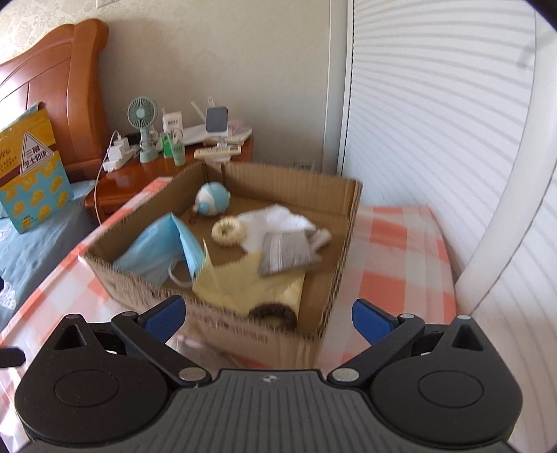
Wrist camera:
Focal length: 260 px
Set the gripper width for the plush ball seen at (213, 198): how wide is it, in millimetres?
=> Around 47 mm.
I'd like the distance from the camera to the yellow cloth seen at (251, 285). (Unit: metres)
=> Around 0.255 m.
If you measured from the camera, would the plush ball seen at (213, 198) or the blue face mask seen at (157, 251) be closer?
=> The blue face mask.
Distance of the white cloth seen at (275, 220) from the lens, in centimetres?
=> Around 34.6 cm.
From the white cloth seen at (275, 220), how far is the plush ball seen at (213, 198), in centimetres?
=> Around 8.9 cm.
